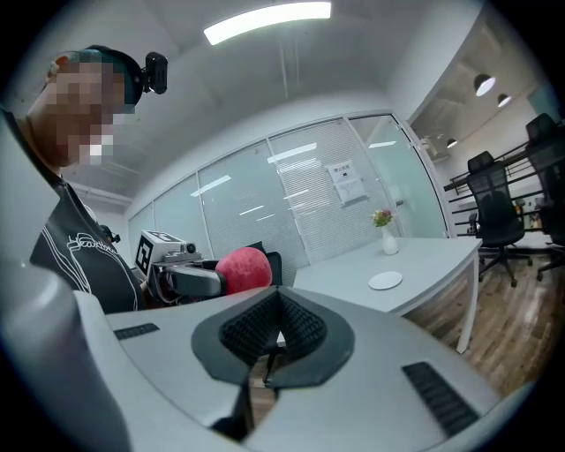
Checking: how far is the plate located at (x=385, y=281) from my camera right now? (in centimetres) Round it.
49 centimetres
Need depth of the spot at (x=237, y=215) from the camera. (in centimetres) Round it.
155 centimetres
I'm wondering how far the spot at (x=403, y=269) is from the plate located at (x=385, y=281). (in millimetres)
131 millimetres
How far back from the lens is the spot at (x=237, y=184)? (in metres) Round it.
1.59 metres
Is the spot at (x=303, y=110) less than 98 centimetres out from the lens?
nope
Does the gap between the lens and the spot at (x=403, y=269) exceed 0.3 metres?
yep
